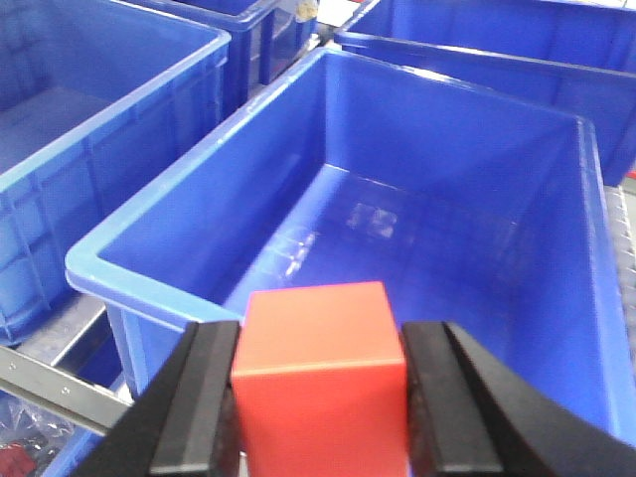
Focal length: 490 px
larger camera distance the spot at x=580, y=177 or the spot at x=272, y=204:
The spot at x=272, y=204
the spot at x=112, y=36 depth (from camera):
26.9 inches
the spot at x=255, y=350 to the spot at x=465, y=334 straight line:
1.7 inches
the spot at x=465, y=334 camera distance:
4.0 inches
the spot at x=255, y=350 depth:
3.9 inches
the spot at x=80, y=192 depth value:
17.6 inches
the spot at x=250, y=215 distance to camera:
21.6 inches
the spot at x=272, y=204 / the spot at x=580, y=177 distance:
13.2 inches
